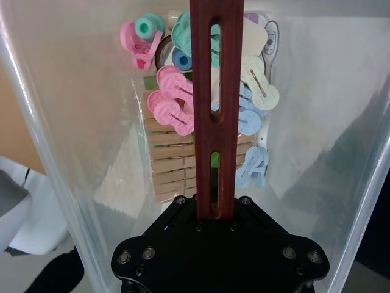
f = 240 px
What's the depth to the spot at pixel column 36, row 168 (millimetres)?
460 mm

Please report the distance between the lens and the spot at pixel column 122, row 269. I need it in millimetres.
104 mm

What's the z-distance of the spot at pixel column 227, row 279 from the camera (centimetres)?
9.9 cm

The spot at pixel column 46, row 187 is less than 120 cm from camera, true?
yes

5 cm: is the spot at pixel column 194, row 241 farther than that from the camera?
yes

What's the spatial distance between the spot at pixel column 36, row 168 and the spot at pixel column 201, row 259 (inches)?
18.5 in

